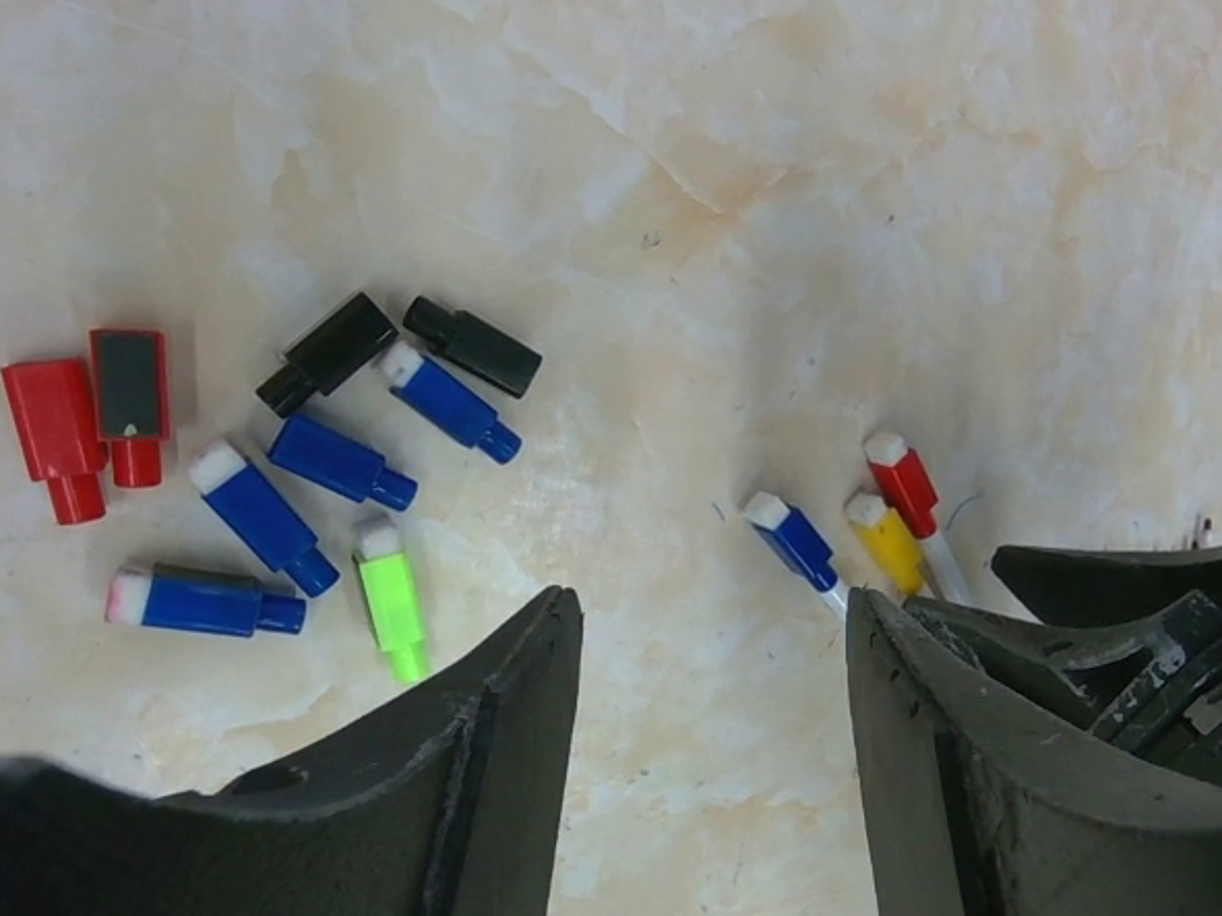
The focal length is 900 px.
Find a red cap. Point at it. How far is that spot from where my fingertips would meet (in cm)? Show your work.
Where the fingertips would meet: pixel (711, 613), depth ≈ 14.9 cm
Red cap: pixel (48, 391), depth ≈ 17.8 cm
Forward = object depth − fingertip depth = 17.8 − 14.9 = 2.9 cm
Right of the fingertips ≈ -13.4 cm
Down from the fingertips ≈ -4.0 cm
Distance = √(forward² + right² + down²) = √(2.9² + (-13.4)² + (-4.0)²) = 14.3 cm
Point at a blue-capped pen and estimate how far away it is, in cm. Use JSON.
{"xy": [784, 528], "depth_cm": 27.4}
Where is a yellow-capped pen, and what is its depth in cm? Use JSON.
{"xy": [875, 522], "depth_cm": 29.5}
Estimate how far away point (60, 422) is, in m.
0.180
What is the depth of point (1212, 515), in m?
0.413
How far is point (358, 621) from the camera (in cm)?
22.8
